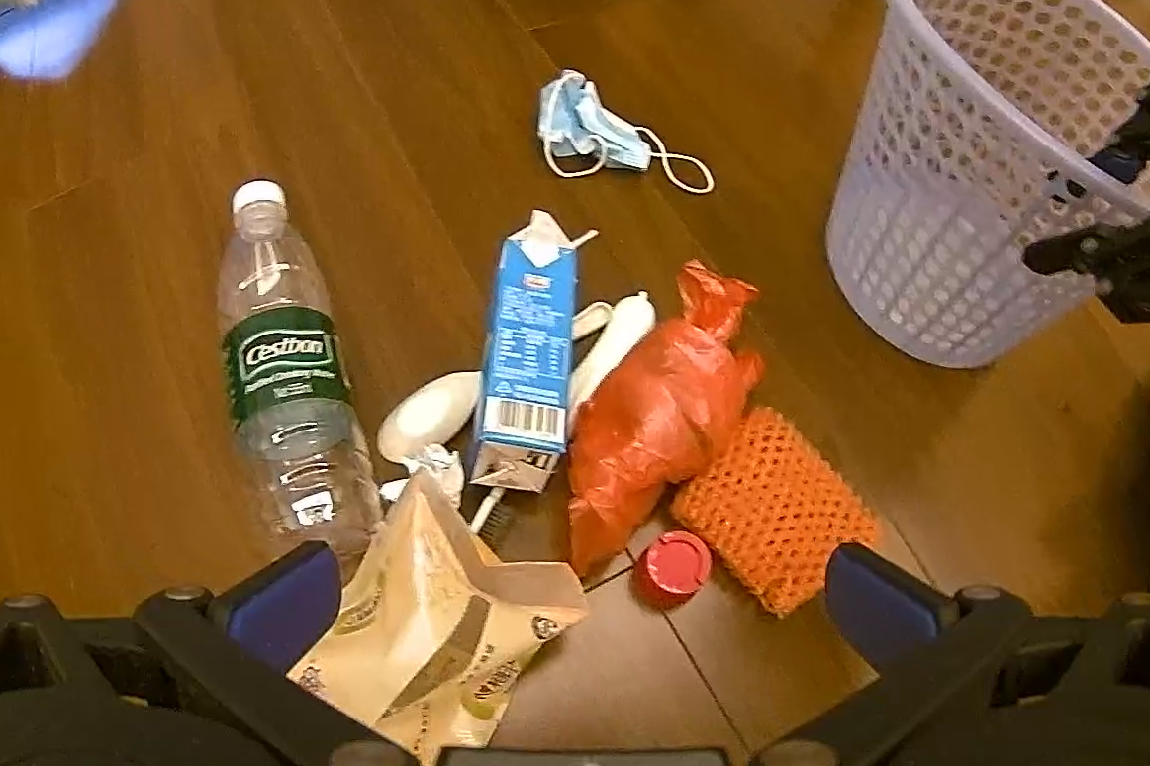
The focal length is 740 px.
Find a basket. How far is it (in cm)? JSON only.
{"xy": [1007, 74], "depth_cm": 42.0}
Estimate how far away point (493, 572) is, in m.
0.315
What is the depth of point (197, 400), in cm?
38.3
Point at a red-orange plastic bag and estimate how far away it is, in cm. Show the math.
Pixel: (666, 409)
Opposite edges: (601, 382), (709, 462)
Span in the image = sqrt((709 - 601)**2 + (462 - 382)**2) = 134 px
True span ~ 6.6 cm
Distance from the camera = focal length * true span / span in the image = 740 * 6.6 / 134 = 36.4 cm
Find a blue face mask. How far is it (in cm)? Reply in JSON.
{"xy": [573, 123], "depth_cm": 47.8}
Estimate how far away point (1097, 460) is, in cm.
43.1
